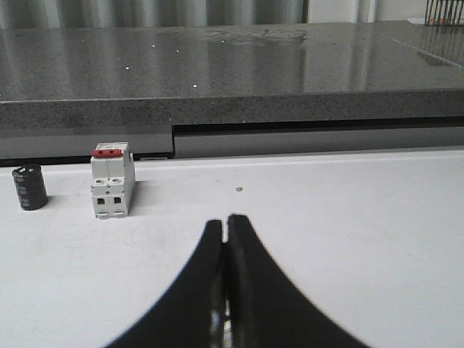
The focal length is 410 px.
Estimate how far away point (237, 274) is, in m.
0.085
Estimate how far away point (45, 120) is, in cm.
54.9
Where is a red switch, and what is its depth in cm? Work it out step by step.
Position in the image: (113, 180)
Edge pixels: (113, 142), (113, 216)
Size in pixels = 216 - 142 = 74 px
True size: about 8.3 cm
Distance from the camera = focal length * true size / size in pixels = 410 * 8.3 / 74 = 46.0 cm
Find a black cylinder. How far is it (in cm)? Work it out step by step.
Position in the image: (29, 186)
Edge pixels: (25, 165), (36, 209)
Size in pixels = sqrt((36 - 25)^2 + (209 - 165)^2) = 45 px
True size: about 5.2 cm
Distance from the camera = focal length * true size / size in pixels = 410 * 5.2 / 45 = 47.4 cm
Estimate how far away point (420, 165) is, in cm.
57.3
